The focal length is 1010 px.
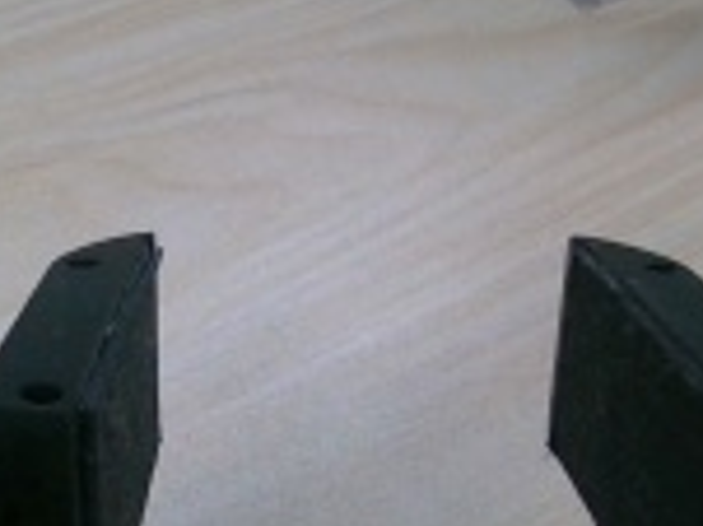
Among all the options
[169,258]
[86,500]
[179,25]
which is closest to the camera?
[86,500]

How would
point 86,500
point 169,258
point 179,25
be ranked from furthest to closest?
1. point 179,25
2. point 169,258
3. point 86,500

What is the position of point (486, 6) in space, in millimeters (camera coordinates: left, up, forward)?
(-27, 52, 209)

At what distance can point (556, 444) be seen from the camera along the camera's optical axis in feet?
0.382

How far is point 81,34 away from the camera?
0.198 m

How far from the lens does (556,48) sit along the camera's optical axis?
203 mm

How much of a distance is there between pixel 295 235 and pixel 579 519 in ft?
0.214

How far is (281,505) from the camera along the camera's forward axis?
144 mm

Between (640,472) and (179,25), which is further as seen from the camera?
(179,25)

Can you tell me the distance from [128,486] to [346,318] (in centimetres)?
7.7

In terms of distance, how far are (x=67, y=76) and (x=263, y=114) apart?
0.127 feet

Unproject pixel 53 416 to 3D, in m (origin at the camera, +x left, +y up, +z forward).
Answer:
(0.022, -0.011, 0.073)

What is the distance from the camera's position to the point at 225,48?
198 millimetres

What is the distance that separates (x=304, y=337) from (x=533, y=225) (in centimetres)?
4.6

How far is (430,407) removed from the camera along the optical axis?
0.509 ft

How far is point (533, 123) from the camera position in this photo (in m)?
0.191

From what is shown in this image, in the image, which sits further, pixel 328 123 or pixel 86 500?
pixel 328 123

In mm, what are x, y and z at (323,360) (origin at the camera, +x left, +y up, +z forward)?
(5, -16, 159)

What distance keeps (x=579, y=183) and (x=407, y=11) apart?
0.053m

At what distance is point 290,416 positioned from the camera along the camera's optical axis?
0.152m

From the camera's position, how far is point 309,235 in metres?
0.173

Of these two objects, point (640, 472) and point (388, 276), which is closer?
point (640, 472)

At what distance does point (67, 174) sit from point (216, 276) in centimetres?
3.5
